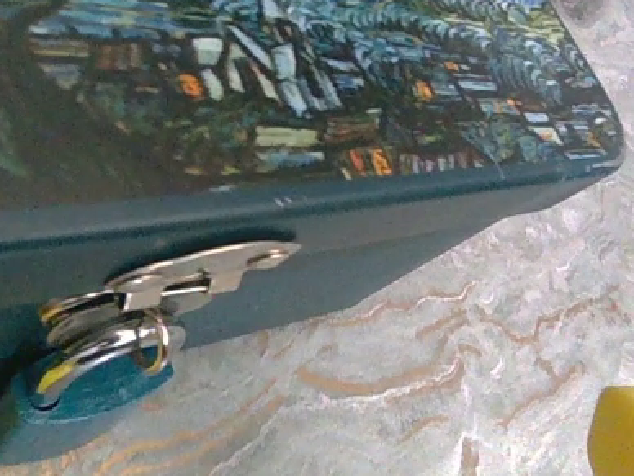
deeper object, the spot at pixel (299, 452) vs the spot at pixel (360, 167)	The spot at pixel (299, 452)
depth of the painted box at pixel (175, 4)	6.8 cm
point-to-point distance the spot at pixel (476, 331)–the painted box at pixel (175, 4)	14.3 cm
